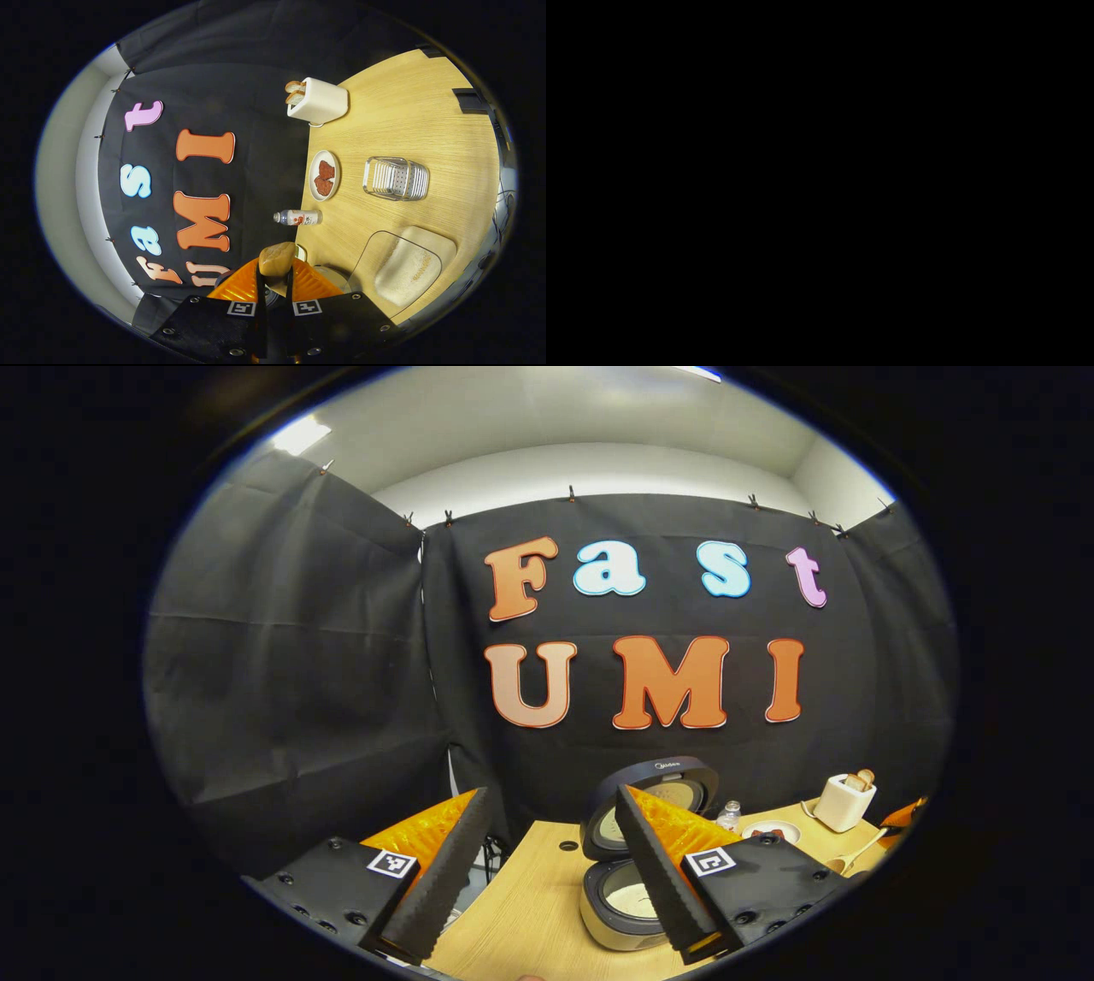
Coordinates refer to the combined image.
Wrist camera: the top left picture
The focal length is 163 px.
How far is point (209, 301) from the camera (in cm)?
6.1
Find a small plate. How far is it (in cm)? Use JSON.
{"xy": [335, 177], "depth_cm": 49.4}
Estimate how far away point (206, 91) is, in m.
0.641
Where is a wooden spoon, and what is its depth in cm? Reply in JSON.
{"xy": [277, 259], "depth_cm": 10.8}
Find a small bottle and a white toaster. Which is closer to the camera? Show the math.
Small bottle: pixel (298, 217), depth: about 57.7 cm
White toaster: pixel (319, 102), depth: about 39.4 cm
Depths: 39.4 < 57.7
Closer: white toaster
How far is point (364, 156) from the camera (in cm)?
38.7
